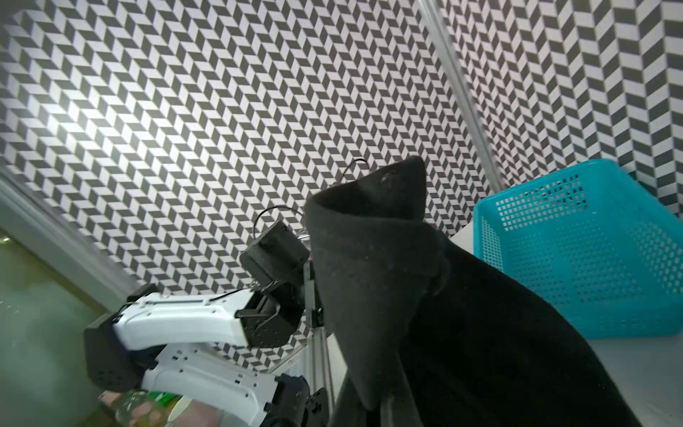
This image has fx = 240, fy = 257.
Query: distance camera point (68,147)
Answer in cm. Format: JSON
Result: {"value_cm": 50.7}
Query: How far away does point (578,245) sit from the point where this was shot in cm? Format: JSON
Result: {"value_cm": 47.6}
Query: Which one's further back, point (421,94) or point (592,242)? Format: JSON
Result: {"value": "point (421,94)"}
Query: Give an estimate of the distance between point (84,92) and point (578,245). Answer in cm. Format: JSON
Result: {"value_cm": 104.4}
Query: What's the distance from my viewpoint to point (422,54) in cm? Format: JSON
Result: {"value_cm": 62.9}
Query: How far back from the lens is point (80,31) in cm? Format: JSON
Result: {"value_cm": 46.9}
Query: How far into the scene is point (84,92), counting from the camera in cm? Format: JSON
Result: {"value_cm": 49.0}
